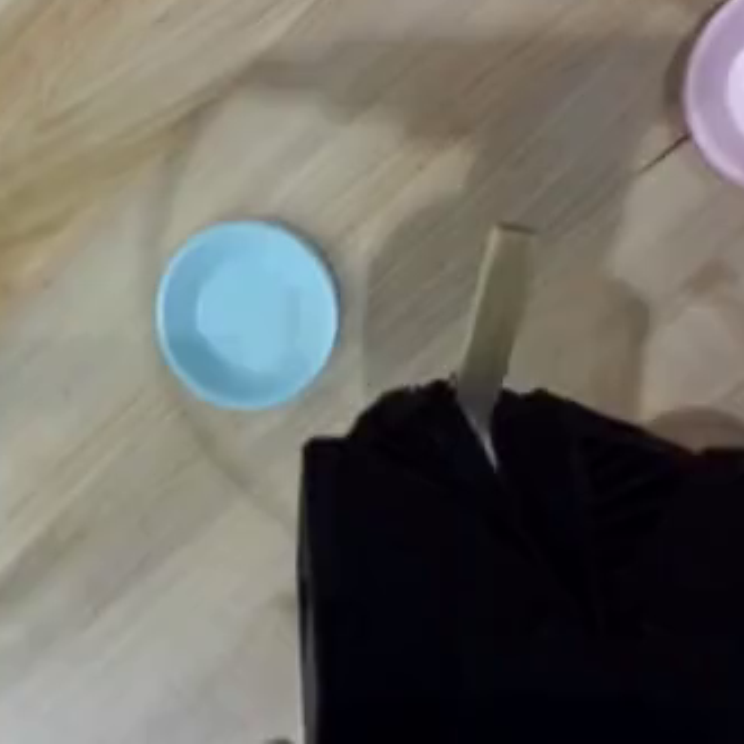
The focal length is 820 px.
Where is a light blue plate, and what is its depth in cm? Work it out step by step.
Location: (246, 307)
Endpoints: (246, 222), (246, 409)
Span in pixels = 409 − 222 = 187 px
Actual span ≈ 8.0 cm
Distance from the camera = focal length × actual span / span in pixels = 820 × 8.0 / 187 = 35.1 cm
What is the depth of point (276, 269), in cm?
35.1
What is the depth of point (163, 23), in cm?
34.8
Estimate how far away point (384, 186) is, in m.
0.343
